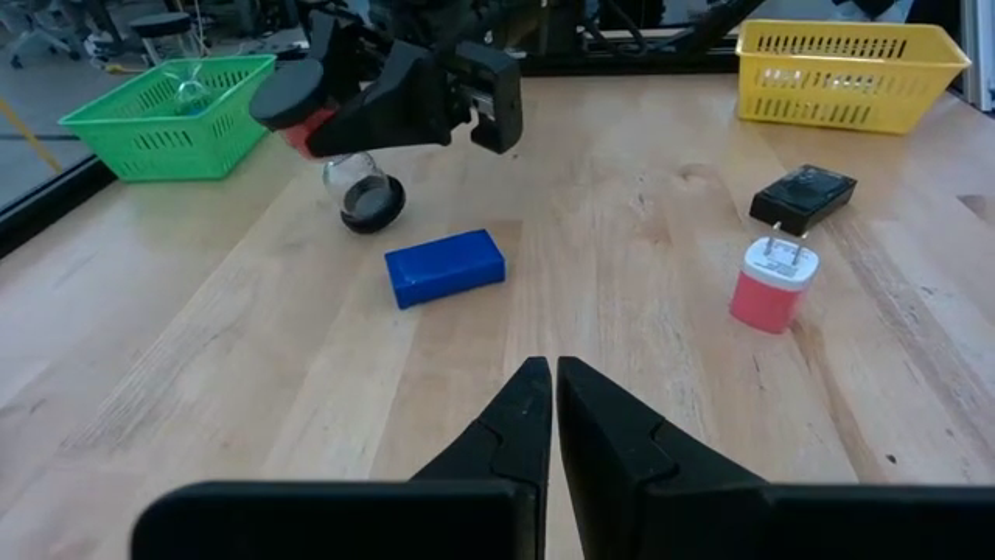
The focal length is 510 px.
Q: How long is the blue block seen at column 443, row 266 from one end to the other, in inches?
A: Somewhere around 2.4 inches.
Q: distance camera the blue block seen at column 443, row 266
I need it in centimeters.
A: I'd estimate 27.4 centimeters.
